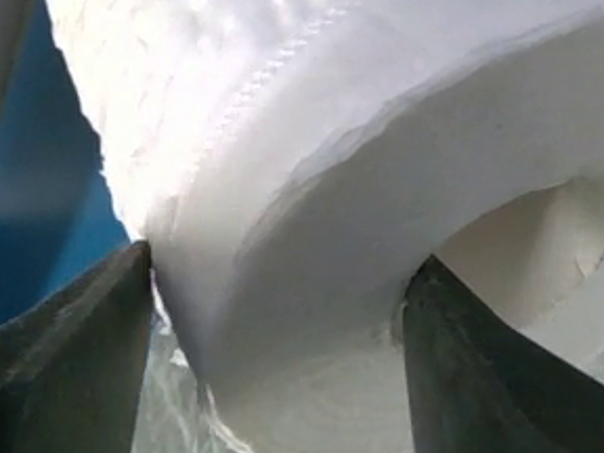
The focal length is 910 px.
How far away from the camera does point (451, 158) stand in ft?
0.390

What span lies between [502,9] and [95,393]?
69 mm

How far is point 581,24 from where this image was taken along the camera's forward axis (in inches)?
4.33

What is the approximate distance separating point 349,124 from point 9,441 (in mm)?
53

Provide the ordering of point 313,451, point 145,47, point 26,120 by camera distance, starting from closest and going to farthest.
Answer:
point 145,47 < point 313,451 < point 26,120

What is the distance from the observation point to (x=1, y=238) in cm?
56.9

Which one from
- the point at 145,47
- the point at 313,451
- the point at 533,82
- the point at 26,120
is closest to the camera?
the point at 533,82

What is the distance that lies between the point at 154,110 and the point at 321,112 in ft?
0.111

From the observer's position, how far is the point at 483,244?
0.161 meters

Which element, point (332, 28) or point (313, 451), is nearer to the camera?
point (332, 28)

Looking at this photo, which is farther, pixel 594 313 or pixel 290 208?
pixel 594 313

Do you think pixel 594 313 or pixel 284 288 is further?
pixel 594 313

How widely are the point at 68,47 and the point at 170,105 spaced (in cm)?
5.1

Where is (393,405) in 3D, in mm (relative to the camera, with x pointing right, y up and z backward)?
(16, -31, -161)

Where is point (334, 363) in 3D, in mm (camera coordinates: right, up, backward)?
(5, -21, -144)

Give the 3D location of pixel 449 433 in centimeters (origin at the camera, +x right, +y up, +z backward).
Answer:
(1.6, -2.2, -9.8)

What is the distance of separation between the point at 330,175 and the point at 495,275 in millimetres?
61

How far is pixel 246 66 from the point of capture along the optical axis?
122mm

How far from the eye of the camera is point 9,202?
0.548 m

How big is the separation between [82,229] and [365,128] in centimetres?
34.6

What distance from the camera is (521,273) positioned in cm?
16.2

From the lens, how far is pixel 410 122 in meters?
0.111

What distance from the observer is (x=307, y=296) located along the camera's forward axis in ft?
0.422
